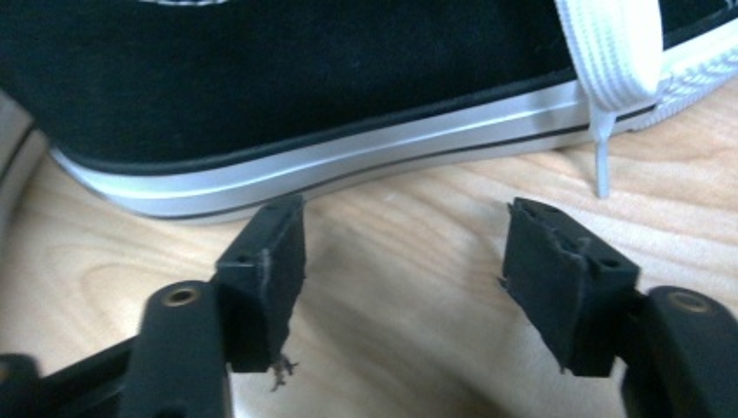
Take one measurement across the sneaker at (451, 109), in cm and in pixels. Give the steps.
Physical size ≈ 17.4 cm
Opposite edges: (28, 109), (679, 109)
Size in the image = 679 − 28 = 651 px
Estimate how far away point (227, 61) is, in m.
0.08
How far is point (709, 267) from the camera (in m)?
0.11
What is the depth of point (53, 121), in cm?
7.8
